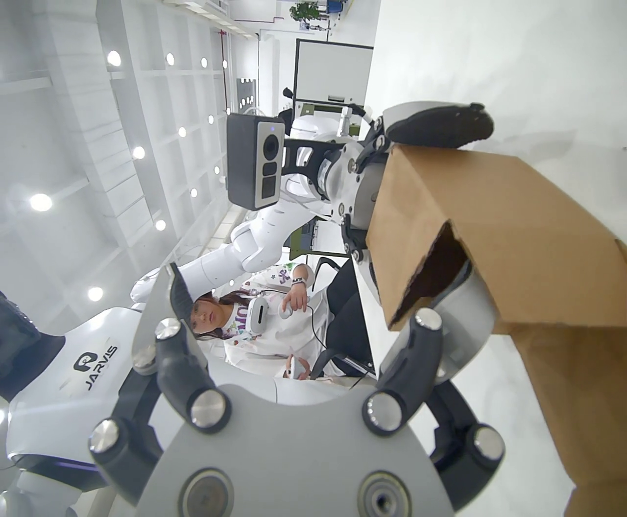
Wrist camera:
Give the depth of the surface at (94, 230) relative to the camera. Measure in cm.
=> 361.7
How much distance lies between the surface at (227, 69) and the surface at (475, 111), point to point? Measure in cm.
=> 720.1
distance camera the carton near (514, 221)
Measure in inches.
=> 3.5
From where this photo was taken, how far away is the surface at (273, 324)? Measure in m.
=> 0.967
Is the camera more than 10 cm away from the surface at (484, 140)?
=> Yes
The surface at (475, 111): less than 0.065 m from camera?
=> No
